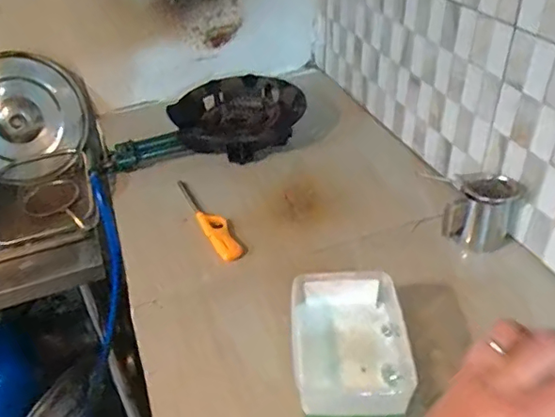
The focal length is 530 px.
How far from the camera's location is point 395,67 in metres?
0.991

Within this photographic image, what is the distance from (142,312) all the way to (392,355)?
357 mm

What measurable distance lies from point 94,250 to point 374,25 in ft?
2.286

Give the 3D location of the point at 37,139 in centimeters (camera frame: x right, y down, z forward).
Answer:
(-54.1, -15.4, 114.0)

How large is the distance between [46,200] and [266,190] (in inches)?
20.29

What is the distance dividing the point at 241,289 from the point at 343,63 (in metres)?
0.606

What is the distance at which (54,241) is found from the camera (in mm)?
1009

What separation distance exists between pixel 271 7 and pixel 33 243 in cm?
75.7

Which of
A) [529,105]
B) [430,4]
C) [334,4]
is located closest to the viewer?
[529,105]

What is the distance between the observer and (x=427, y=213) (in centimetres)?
89.3

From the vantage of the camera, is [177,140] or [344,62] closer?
[177,140]

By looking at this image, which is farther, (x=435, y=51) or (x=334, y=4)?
(x=334, y=4)

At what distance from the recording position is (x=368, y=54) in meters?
1.063

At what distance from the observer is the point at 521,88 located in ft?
2.402

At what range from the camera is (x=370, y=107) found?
3.721 feet

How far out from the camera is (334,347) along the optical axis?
2.160ft

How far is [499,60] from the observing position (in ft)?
2.459

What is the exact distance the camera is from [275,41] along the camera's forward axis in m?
1.294

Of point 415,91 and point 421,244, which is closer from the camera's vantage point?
point 421,244

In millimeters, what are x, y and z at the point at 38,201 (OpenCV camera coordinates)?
(-526, -14, 1119)

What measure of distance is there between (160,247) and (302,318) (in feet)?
0.982

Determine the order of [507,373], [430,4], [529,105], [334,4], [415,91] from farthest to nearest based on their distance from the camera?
[334,4] > [415,91] > [430,4] > [529,105] > [507,373]

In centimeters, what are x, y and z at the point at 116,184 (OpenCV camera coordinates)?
(-30.9, -4.5, 98.5)
